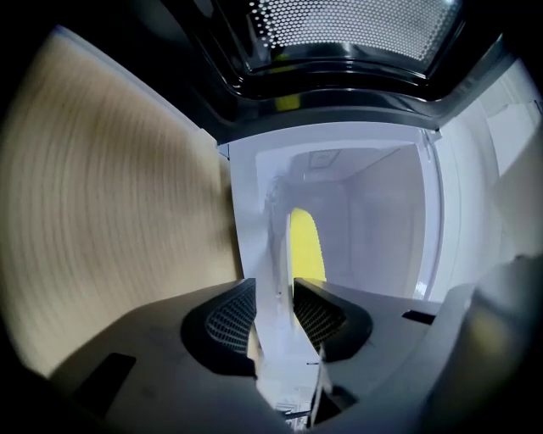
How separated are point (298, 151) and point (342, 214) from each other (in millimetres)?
254

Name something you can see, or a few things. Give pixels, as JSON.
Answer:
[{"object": "plate", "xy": [277, 242]}, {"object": "corn", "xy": [306, 246]}]

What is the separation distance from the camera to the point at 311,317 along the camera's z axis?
0.237ft

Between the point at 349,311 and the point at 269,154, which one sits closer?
the point at 349,311

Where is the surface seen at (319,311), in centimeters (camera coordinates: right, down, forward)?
(2.8, 5.8, 6.4)

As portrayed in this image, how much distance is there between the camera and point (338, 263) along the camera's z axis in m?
0.322

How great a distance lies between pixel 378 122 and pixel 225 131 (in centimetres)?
13.4

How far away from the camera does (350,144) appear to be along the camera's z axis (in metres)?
0.104

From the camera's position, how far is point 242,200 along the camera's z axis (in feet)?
0.412

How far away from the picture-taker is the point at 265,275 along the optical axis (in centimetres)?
13.1

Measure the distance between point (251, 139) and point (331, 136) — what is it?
7.4cm

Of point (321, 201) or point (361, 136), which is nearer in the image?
point (361, 136)

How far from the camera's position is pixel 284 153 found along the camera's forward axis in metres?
0.118

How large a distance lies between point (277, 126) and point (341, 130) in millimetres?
56

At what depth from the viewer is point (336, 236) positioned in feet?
1.038

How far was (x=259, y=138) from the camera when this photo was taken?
109 mm

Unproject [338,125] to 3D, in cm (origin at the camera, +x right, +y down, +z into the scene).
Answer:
(5.5, -7.7, 8.9)
